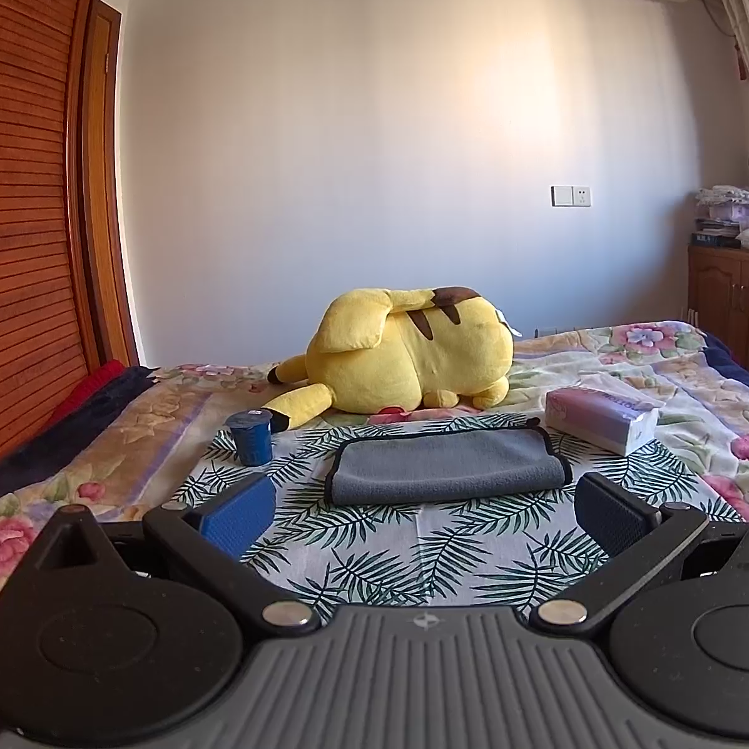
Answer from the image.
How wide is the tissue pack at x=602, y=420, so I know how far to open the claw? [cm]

roughly 7.5 cm

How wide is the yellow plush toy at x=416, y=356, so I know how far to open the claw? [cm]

roughly 21.8 cm

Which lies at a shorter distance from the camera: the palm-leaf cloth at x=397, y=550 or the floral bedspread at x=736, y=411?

the palm-leaf cloth

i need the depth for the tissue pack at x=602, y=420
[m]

roughly 0.608 m

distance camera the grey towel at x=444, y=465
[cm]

roughly 58.6 cm

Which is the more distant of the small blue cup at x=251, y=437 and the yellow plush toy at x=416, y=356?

the yellow plush toy

